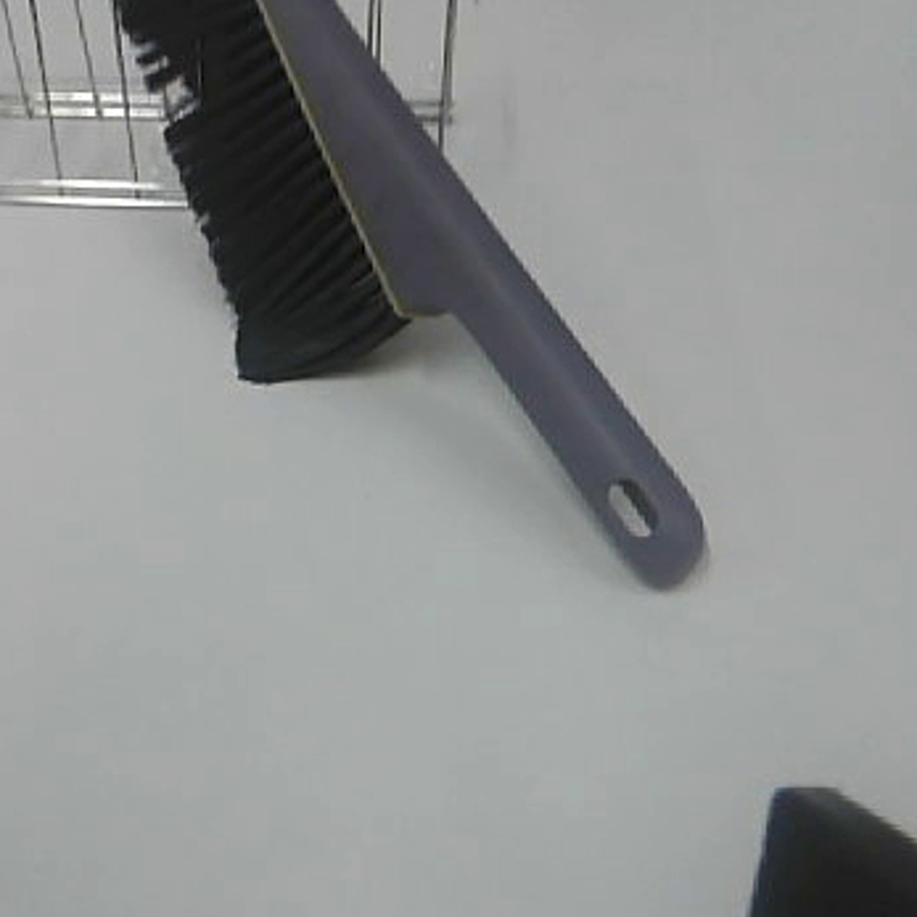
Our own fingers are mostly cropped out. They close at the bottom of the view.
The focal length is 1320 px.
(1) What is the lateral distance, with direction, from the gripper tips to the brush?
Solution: right by 38 millimeters
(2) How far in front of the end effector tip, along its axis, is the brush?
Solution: 402 millimeters
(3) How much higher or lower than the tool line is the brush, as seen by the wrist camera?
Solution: up by 14 millimeters
